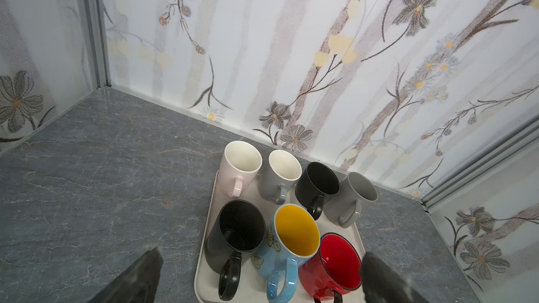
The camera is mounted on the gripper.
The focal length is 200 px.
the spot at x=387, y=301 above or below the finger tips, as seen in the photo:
below
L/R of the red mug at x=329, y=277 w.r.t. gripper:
right
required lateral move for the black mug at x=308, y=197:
right
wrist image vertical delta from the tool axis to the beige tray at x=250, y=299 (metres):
down by 0.269
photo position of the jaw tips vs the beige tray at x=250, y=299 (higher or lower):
higher
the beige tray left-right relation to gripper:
left
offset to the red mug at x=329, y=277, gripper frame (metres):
right by 0.112, then down by 0.226, then forward by 0.132
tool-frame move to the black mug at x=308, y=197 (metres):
right by 0.110, then down by 0.207, then forward by 0.285
